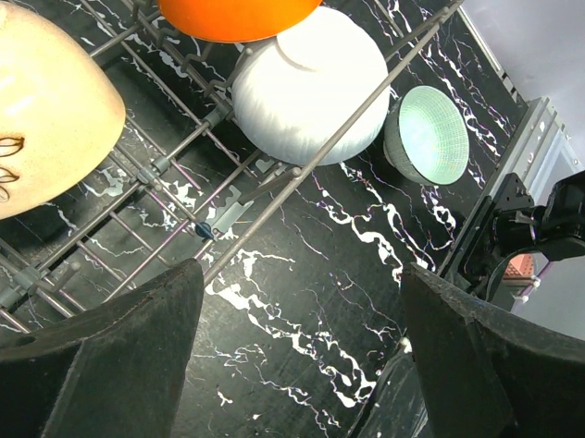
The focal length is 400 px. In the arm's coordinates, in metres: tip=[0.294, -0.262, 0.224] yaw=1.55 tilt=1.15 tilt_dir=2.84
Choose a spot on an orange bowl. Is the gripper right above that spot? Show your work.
Orange bowl: pixel (219, 18)
Spot straight below the gripper: (165, 282)
Gap right in the picture: about -0.008 m (as if seen from straight overhead; perspective puts the point's pixel right of the landing spot)
Gap up in the picture: about 0.157 m
Picture right, in the arm's axes = (cos(yaw), sin(yaw)) = (cos(1.55), sin(1.55)) = (0.021, 1.000)
Picture up, in the arm's axes = (-sin(yaw), cos(yaw)) = (-1.000, 0.021)
Move = gap right * picture right + gap up * picture up = -0.008 * (0.021, 1.000) + 0.157 * (-1.000, 0.021) = (-0.157, -0.005) m
New position = tip + move = (0.294, -0.262) + (-0.157, -0.005) = (0.137, -0.267) m
Distance to move = sqrt((-0.157)^2 + (-0.005)^2) = 0.157 m
Lined up (within 0.02 m)? 0.157 >= 0.02, so no
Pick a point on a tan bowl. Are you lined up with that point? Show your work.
Tan bowl: pixel (23, 112)
Spot straight below the gripper: (165, 282)
Gap right in the picture: about -0.096 m
Gap up in the picture: about 0.064 m
Picture right, in the arm's axes = (cos(yaw), sin(yaw)) = (cos(1.55), sin(1.55)) = (0.021, 1.000)
Picture up, in the arm's axes = (-sin(yaw), cos(yaw)) = (-1.000, 0.021)
Move = gap right * picture right + gap up * picture up = -0.096 * (0.021, 1.000) + 0.064 * (-1.000, 0.021) = (-0.066, -0.095) m
New position = tip + move = (0.294, -0.262) + (-0.066, -0.095) = (0.228, -0.357) m
Distance to move = sqrt((-0.066)^2 + (-0.095)^2) = 0.116 m
Lined up (within 0.02 m)? 0.116 >= 0.02, so no
